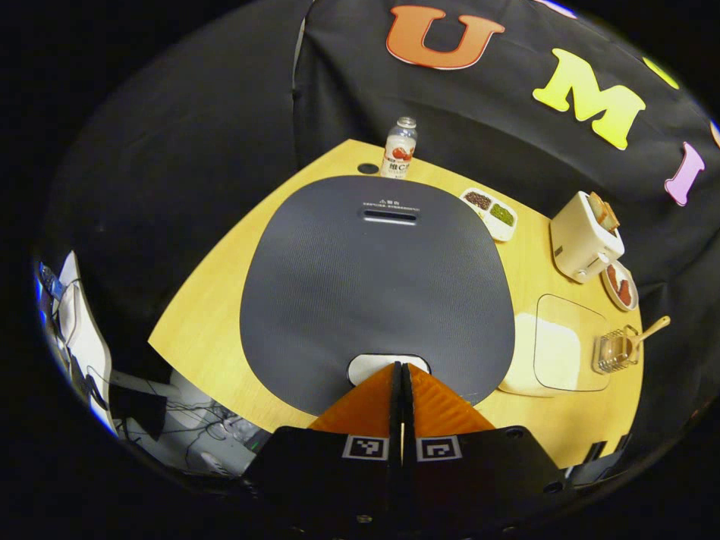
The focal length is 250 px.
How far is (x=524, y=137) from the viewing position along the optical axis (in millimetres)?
448

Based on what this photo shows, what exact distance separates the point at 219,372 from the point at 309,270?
255 mm

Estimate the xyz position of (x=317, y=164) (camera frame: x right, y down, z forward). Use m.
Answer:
(-0.113, -0.284, 0.525)

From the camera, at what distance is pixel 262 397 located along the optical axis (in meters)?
0.259

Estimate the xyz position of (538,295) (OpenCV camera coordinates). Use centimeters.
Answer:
(34.4, 5.8, 37.6)

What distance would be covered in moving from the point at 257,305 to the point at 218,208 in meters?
0.746

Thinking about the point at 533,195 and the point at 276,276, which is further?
the point at 533,195

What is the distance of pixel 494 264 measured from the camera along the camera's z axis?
0.179 metres

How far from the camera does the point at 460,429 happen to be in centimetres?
6.6

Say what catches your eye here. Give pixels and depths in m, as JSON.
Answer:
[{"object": "dark grey domed rice cooker", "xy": [375, 284], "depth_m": 0.164}, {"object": "white oval button", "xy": [367, 367], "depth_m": 0.133}]

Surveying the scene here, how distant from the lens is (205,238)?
74.1cm

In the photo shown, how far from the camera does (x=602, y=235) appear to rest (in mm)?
291

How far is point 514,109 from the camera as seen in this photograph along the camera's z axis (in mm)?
399

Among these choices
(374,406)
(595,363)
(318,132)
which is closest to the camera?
(374,406)

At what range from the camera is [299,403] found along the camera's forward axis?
0.390 feet

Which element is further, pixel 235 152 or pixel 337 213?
pixel 235 152

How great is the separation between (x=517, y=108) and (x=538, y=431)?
81.2cm

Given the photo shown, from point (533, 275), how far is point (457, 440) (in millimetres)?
479
